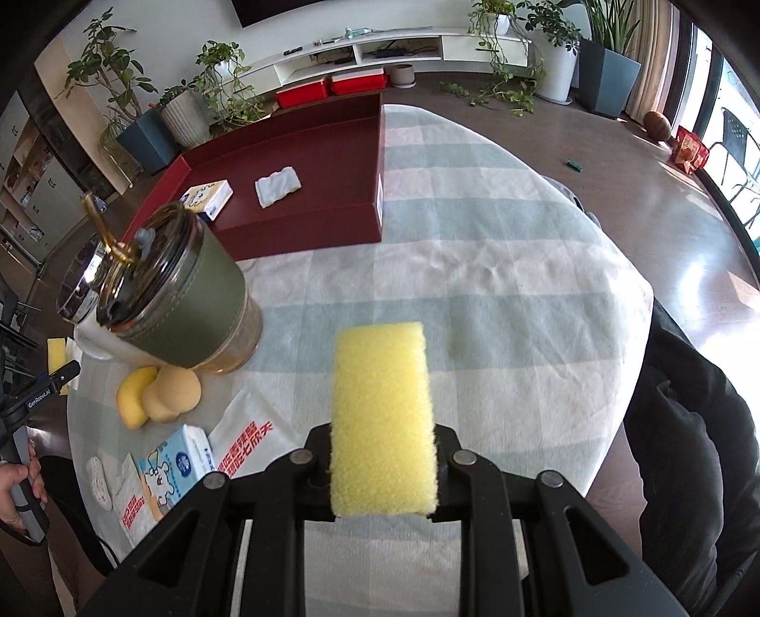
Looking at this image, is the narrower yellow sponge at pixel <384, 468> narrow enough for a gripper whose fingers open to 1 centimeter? No
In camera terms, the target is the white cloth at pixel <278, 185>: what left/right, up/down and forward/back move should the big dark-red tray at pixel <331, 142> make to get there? Left by 5.0 centimeters, down by 7.8 centimeters, back by 3.2 centimeters
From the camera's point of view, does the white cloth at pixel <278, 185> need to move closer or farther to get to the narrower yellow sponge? Closer
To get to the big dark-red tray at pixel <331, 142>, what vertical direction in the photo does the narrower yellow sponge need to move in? Up
